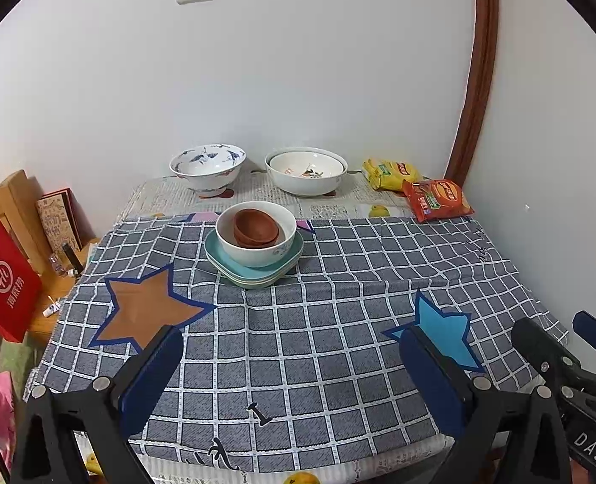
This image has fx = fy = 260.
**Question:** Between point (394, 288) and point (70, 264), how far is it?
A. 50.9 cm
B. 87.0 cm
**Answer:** B

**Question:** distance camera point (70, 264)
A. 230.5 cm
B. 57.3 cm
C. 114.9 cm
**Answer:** B

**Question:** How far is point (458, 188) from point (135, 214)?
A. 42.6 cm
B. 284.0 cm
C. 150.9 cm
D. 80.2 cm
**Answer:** D

